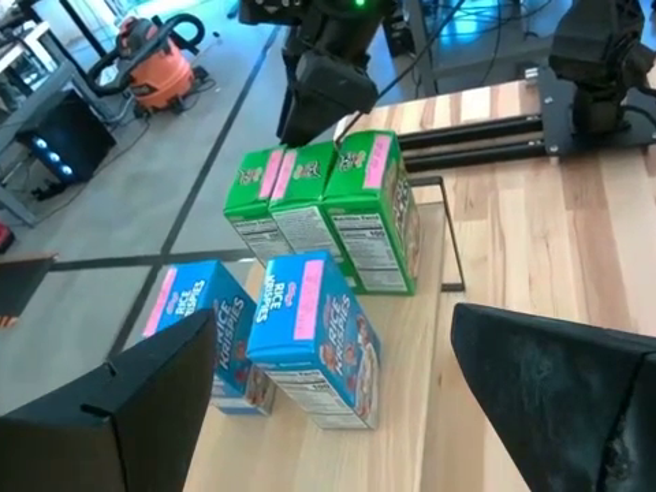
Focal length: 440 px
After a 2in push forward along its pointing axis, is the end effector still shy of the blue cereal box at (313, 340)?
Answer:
yes
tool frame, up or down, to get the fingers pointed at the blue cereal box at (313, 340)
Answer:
down
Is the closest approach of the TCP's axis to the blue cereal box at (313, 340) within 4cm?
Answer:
no
